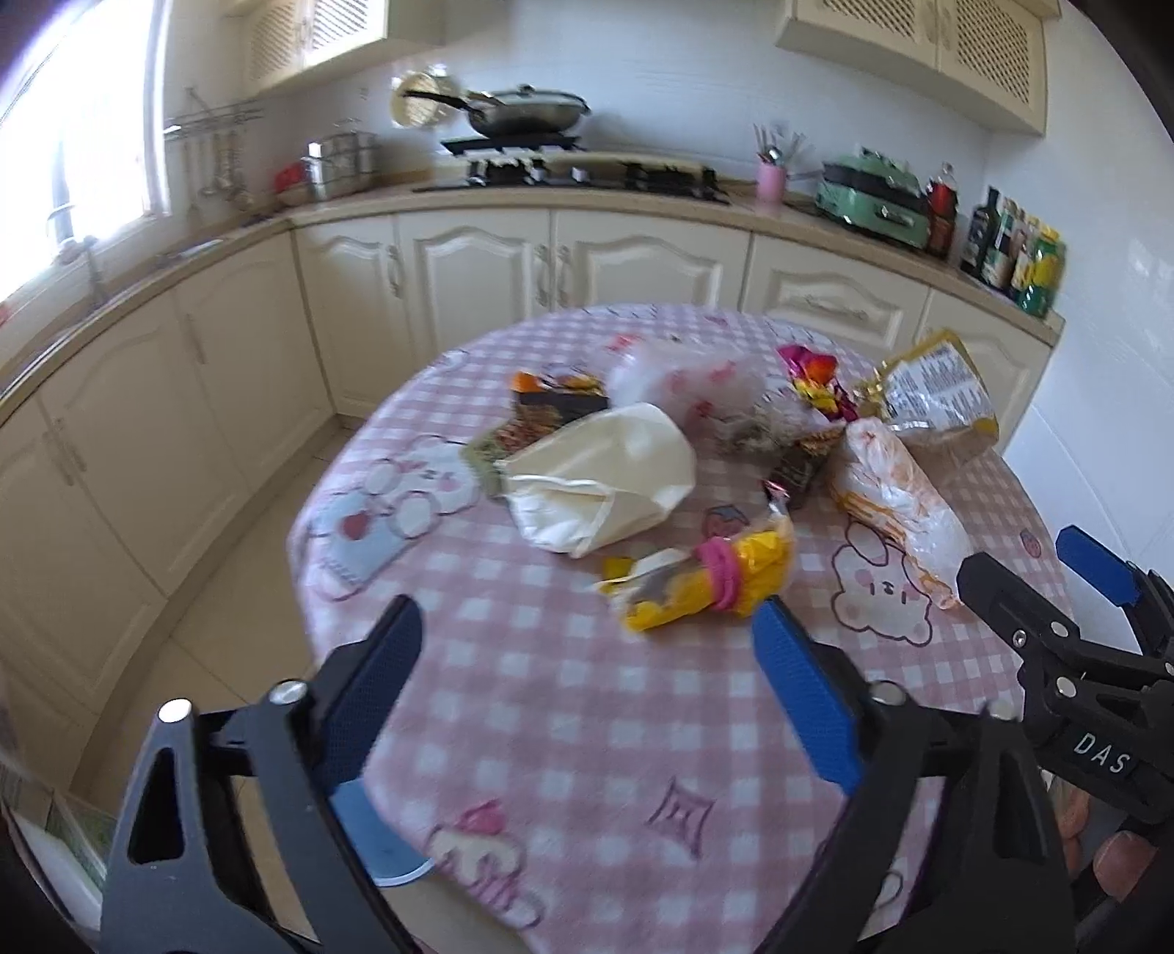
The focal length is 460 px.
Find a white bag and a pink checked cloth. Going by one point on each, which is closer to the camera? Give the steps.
White bag: pixel (605, 492), depth ~ 20.1 cm
Pink checked cloth: pixel (617, 789), depth ~ 14.0 cm
Depths: 14.0 < 20.1
Closer to the camera: pink checked cloth
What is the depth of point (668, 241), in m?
0.81
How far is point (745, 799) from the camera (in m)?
0.13
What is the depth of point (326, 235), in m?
0.97
